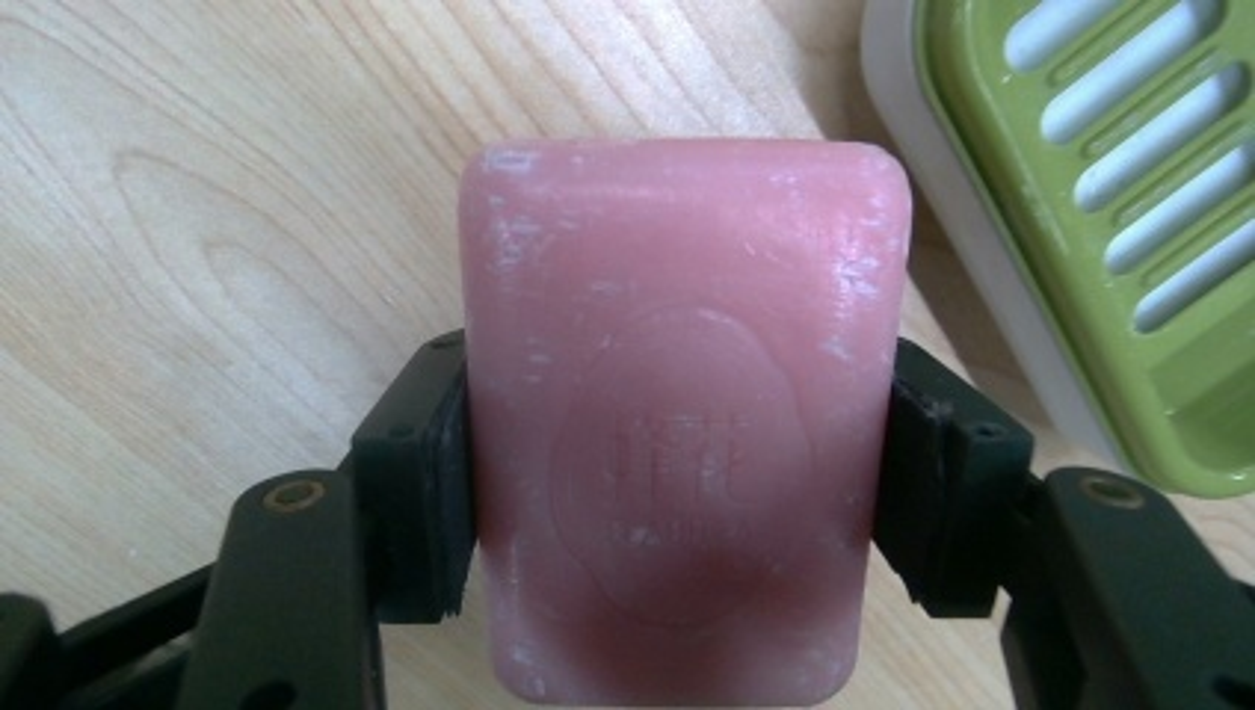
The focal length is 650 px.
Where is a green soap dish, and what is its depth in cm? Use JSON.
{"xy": [1064, 107], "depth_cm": 12.3}
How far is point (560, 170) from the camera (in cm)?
7.1
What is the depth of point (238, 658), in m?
0.05
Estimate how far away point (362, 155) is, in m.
0.13
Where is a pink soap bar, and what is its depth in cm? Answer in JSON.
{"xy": [685, 264], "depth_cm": 7.2}
